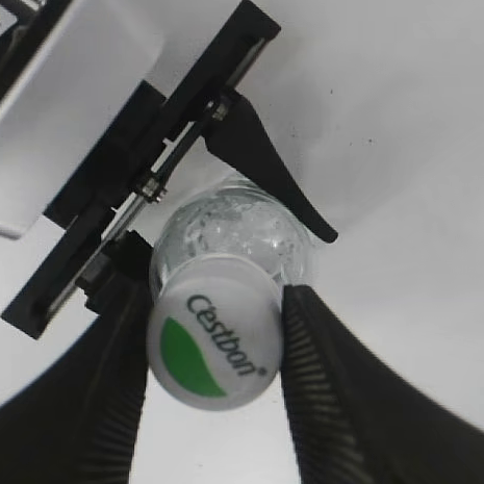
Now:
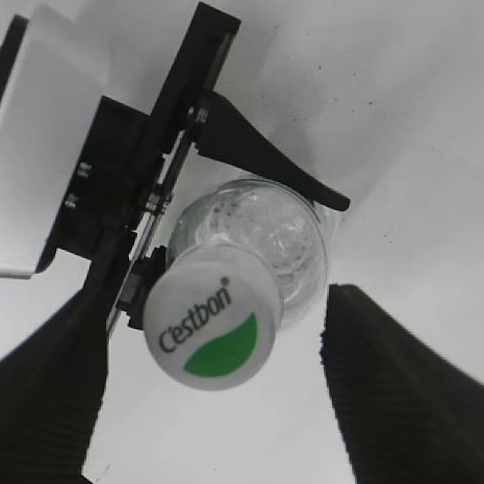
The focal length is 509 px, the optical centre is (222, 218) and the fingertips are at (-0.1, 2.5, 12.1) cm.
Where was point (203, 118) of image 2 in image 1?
[221, 115]
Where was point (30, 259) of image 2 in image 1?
[21, 220]
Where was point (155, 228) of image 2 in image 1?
[138, 213]
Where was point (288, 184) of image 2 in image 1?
[285, 204]
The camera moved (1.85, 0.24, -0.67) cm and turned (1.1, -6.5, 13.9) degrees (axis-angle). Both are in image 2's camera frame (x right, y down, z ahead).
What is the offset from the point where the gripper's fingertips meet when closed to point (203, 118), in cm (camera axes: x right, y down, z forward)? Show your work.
Same point in image 1: (221, 115)
Lens distortion: small
Without the rotation = (221, 115) rotated by (-1.1, 6.5, -13.9) degrees = (255, 121)
Parallax in x = 255 - 203 = 52 px
Pixels from centre = 255 - 222 = 33 px
Depth = (focal length · move right - pixels from centre · move ahead) / parallax = (509 · 1.85 - 33 · (-0.67)) / 52 = (941.65 - (-22.11)) / 52 = 963.76 / 52 = 18.5 cm
Right of the camera = (x - centre x) · depth / focal length = (203 - 222) · 18.5 / 509 = -0.7 cm
Down from the camera = (y - centre y) · depth / focal length = (118 - 218) · 18.5 / 509 = -3.6 cm
From the fingertips = (right, down, depth) - fingertips = (-0.7, -3.6, 18.5) - (-0.1, 2.5, 12.1) = (-0.6, -6.1, 6.4) cm
Between the fingers? no
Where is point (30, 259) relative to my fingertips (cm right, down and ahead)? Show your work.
Same point in image 1: (21, 220)
Lens distortion: small
Without the rotation = (21, 220) rotated by (-1.1, 6.5, -13.9) degrees = (92, 269)
Parallax in x = 92 - 30 = 62 px
Pixels from centre = 92 - 222 = -130 px
Depth = (focal length · move right - pixels from centre · move ahead) / parallax = (509 · 1.85 - (-130) · (-0.67)) / 62 = (941.65 - 87.1) / 62 = 854.55 / 62 = 13.8 cm
Right of the camera = (x - centre x) · depth / focal length = (30 - 222) · 13.8 / 509 = -5.2 cm
Down from the camera = (y - centre y) · depth / focal length = (259 - 218) · 13.8 / 509 = 1.1 cm
From the fingertips = (right, down, depth) - fingertips = (-5.2, 1.1, 13.8) - (-0.1, 2.5, 12.1) = (-5.1, -1.4, 1.7) cm
Between the fingers? no
